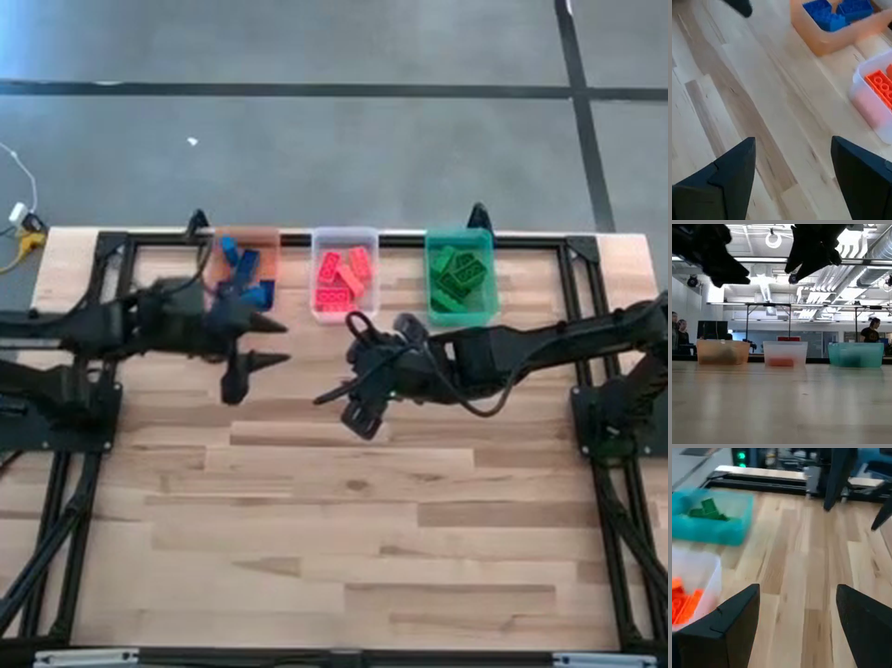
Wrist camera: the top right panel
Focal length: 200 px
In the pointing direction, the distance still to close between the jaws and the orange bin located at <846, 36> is 27 centimeters.
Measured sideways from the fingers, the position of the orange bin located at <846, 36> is 11 centimeters to the right.
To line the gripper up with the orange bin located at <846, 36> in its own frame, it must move 5 centimeters up.
